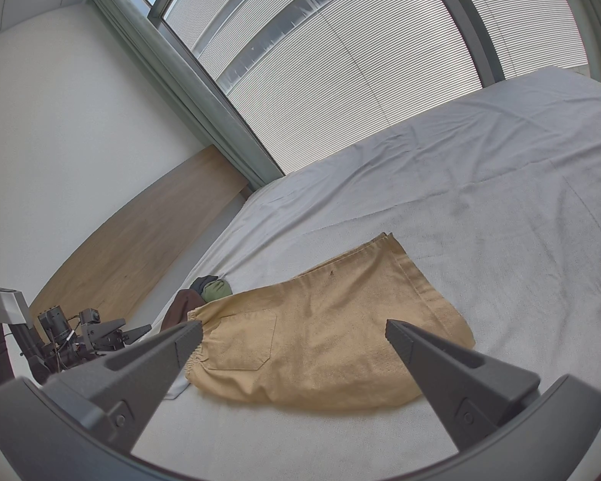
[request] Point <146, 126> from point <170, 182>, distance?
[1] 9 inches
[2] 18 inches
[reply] 2
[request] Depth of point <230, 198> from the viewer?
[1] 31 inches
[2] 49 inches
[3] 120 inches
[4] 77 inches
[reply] 2
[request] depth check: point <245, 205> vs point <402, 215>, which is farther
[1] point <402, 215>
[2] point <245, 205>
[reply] 2
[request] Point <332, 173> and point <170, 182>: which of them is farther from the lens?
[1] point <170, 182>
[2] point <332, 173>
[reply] 1
